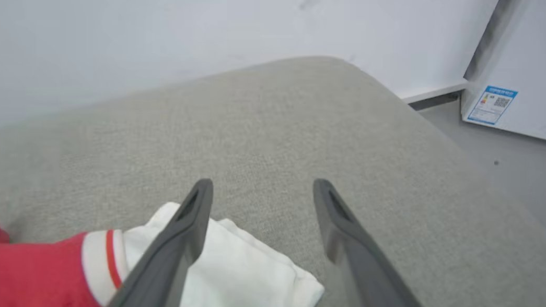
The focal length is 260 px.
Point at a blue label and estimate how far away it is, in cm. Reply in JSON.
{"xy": [492, 104], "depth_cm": 71.1}
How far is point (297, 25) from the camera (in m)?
0.528
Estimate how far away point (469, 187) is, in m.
0.206
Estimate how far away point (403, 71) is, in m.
0.686
